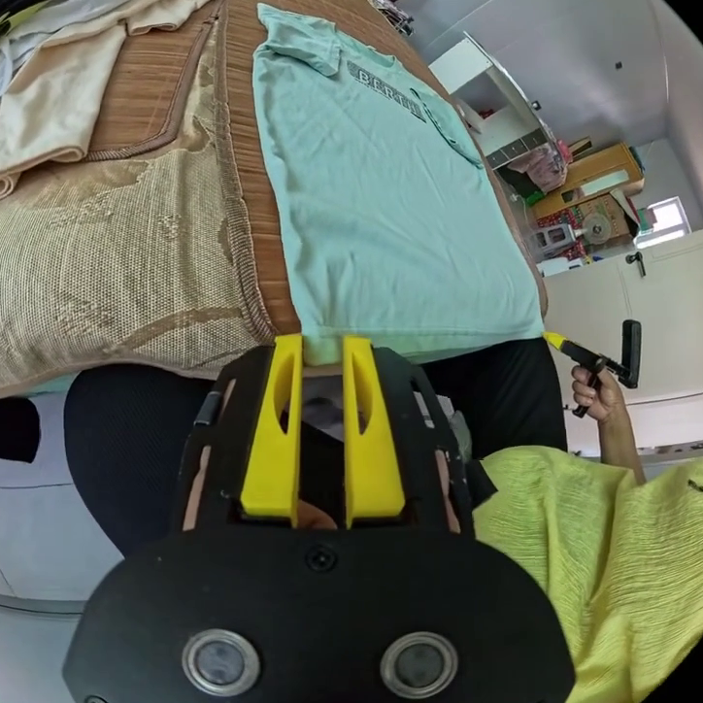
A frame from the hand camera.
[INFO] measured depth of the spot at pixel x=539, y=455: 37 centimetres
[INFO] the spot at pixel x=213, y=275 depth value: 20 centimetres
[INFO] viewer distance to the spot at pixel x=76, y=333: 13 centimetres
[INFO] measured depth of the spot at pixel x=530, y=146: 245 centimetres
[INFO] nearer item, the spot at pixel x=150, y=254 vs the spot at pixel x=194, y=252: The spot at pixel x=150, y=254
